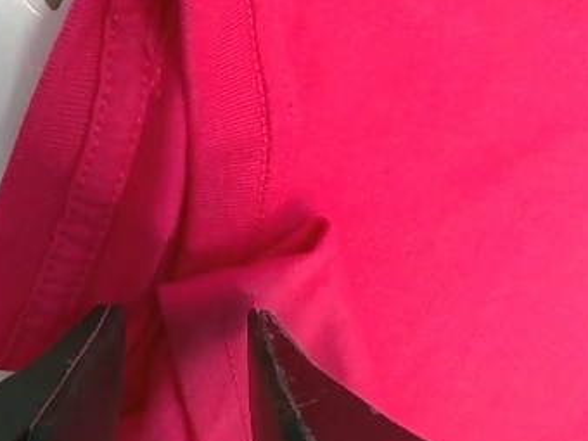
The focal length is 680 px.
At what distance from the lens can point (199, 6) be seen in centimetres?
12.1

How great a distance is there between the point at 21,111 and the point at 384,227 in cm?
9.6

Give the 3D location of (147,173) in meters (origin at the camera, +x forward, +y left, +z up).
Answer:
(0.139, 0.031, 0.010)

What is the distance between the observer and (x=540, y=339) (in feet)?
0.775

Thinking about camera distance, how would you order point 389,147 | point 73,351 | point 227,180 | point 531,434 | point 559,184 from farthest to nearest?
point 531,434, point 559,184, point 389,147, point 227,180, point 73,351

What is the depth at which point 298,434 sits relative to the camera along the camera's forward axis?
0.267ft

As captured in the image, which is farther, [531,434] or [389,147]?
[531,434]

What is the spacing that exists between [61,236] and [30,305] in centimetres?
1.7

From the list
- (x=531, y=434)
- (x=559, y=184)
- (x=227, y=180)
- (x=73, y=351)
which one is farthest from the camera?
(x=531, y=434)

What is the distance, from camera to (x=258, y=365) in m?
0.113

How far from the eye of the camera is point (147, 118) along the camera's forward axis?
134 mm

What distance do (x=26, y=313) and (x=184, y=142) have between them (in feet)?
0.164

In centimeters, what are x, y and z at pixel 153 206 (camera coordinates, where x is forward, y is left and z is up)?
(14.2, 3.0, 0.3)

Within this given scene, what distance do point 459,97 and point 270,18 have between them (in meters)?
0.061

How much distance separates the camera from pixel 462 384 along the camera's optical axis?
0.227m

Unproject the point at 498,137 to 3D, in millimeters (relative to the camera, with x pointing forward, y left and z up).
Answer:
(188, -55, 22)

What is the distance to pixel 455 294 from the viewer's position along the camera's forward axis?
20.6 centimetres

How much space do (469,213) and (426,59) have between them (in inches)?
1.94

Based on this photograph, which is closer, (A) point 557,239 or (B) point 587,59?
(B) point 587,59

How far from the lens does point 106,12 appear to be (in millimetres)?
122

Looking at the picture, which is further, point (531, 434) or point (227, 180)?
point (531, 434)

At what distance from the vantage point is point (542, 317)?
0.231 meters

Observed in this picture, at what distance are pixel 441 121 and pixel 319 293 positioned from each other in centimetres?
5.4
